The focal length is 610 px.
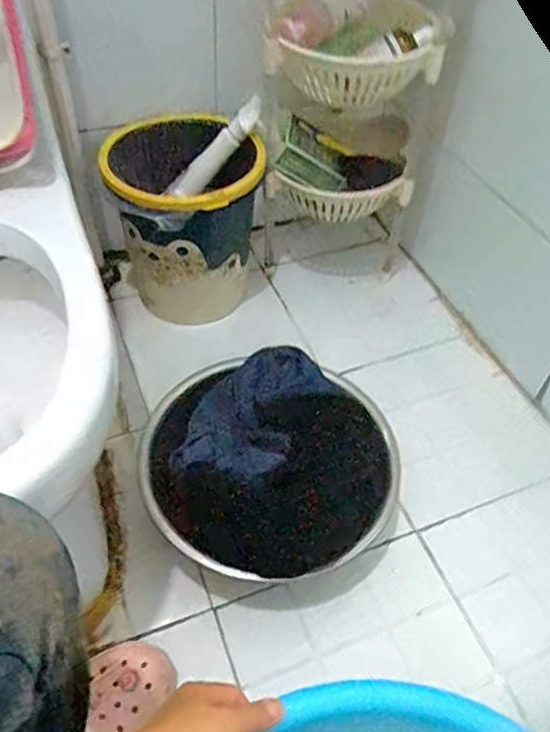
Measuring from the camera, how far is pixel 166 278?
1.002m

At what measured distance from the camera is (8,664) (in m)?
0.316

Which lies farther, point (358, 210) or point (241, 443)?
point (358, 210)

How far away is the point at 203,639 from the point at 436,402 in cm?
53.1

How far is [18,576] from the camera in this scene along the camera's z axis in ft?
1.047

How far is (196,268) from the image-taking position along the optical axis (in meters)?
0.976

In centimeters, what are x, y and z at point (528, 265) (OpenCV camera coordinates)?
(50.4, -19.9, 120.3)

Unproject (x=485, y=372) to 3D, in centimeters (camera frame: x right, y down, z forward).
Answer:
(36.6, 1.1, 105.2)

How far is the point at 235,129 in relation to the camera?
0.994 metres

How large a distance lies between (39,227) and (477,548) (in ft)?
2.302

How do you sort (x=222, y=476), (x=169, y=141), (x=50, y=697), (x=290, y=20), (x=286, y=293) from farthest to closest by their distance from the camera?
(x=286, y=293), (x=169, y=141), (x=290, y=20), (x=222, y=476), (x=50, y=697)

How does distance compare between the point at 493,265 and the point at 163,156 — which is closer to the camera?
the point at 163,156

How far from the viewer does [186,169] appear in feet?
3.385

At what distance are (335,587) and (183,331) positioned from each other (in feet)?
1.608

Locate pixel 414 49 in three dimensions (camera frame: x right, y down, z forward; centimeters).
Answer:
(19.7, -44.9, 86.0)

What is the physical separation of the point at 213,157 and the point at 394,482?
608 mm

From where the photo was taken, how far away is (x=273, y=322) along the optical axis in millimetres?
1109

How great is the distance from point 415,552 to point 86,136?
2.769 feet

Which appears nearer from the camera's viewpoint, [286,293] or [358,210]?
[358,210]

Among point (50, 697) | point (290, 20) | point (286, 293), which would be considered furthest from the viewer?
point (286, 293)

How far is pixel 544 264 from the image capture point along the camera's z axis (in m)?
1.193

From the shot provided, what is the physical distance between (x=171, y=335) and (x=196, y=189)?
0.248 meters

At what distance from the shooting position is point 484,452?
0.964m
